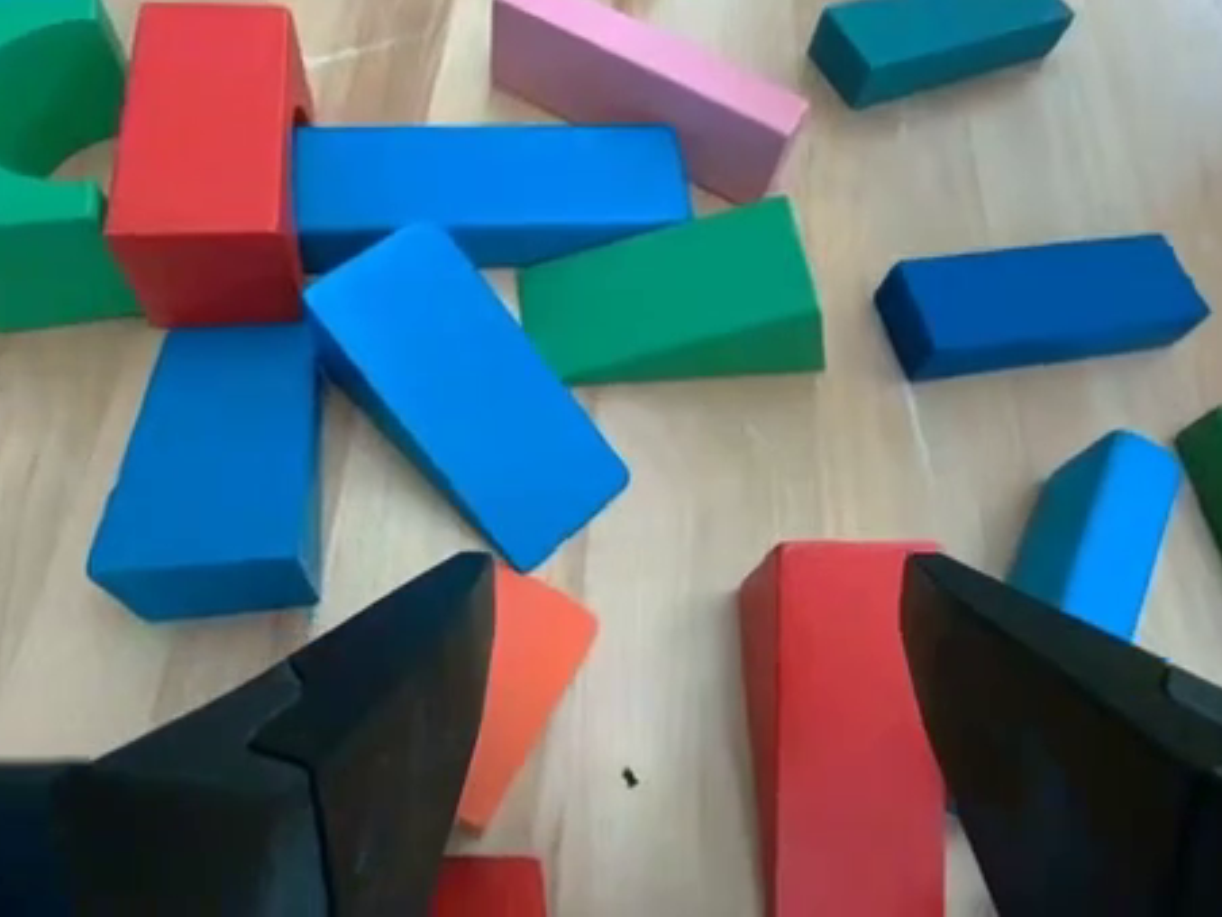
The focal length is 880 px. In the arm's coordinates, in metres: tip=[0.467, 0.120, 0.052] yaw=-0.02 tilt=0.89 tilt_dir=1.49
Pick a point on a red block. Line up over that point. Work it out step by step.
Red block: at (844, 715)
Spot straight below the gripper: (655, 686)
Gap right in the picture ~ 0.029 m
Gap up in the picture ~ -0.007 m
Picture right, in the arm's axes = (cos(yaw), sin(yaw)) = (cos(-0.02), sin(-0.02)) = (1.000, -0.020)
Picture up, in the arm's axes = (-sin(yaw), cos(yaw)) = (0.020, 1.000)
Move = gap right * picture right + gap up * picture up = 0.029 * (1.000, -0.020) + (-0.007) * (0.020, 1.000) = (0.029, -0.008) m
New position = tip + move = (0.467, 0.120) + (0.029, -0.008) = (0.496, 0.112) m
Distance to move = sqrt(0.029**2 + (-0.008)**2) = 0.030 m
Lined up to begin with (within 0.02 m)? 0.030 >= 0.02, so no
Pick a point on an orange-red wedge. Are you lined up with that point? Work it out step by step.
Orange-red wedge: at (523, 661)
Spot straight below the gripper: (655, 686)
Gap right in the picture ~ -0.023 m
Gap up in the picture ~ 0.002 m
Picture right, in the arm's axes = (cos(yaw), sin(yaw)) = (cos(-0.02), sin(-0.02)) = (1.000, -0.020)
Picture up, in the arm's axes = (-sin(yaw), cos(yaw)) = (0.020, 1.000)
Move = gap right * picture right + gap up * picture up = -0.023 * (1.000, -0.020) + 0.002 * (0.020, 1.000) = (-0.023, 0.002) m
New position = tip + move = (0.467, 0.120) + (-0.023, 0.002) = (0.444, 0.122) m
Distance to move = sqrt((-0.023)**2 + 0.002**2) = 0.023 m
Lined up (within 0.02 m)? 0.023 >= 0.02, so no
